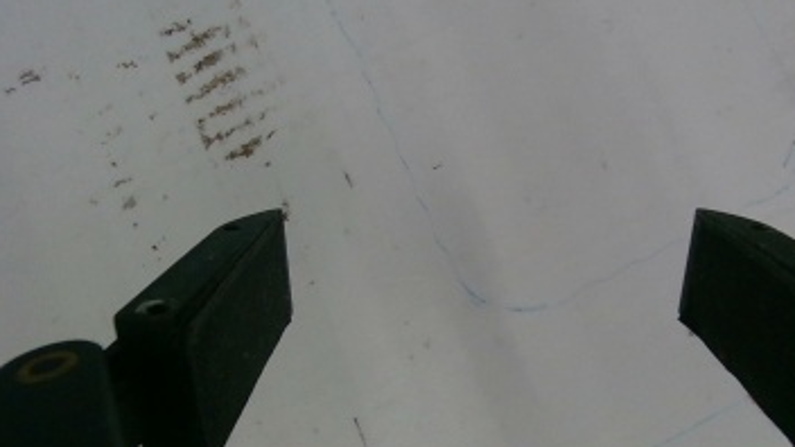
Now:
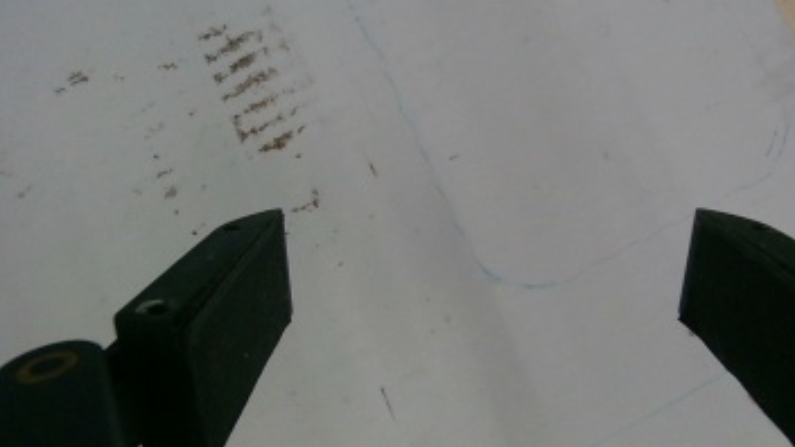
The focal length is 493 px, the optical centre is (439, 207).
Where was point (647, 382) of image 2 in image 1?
[645, 415]
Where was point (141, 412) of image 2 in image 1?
on the gripper
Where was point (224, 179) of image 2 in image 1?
[187, 189]
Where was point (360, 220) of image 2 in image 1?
[334, 234]
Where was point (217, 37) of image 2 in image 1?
[181, 32]
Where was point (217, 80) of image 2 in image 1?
[181, 80]
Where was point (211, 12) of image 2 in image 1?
[174, 5]
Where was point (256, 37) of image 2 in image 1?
[223, 32]
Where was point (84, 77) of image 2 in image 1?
[36, 77]
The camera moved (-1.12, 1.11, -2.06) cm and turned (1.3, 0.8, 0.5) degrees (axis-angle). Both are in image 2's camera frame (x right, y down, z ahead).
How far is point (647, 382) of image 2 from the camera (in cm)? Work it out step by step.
Match in image 1: (645, 415)
Lens distortion: small
Without the rotation = (645, 415) rotated by (-1.3, -0.8, -0.5) degrees = (641, 425)
Parallax in y = 425 - 382 = 43 px
Pixels from centre = 425 - 207 = 218 px
Depth = (focal length × move down - pixels from centre × move ahead) / parallax = (493 × 1.11 - 218 × (-2.06)) / 43 = (547.23 - (-449.08)) / 43 = 996.31 / 43 = 23.2 cm
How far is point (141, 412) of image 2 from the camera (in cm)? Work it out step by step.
Match in image 1: it moves with the camera, so can't triangulate
Depth ≈ 6.7 cm
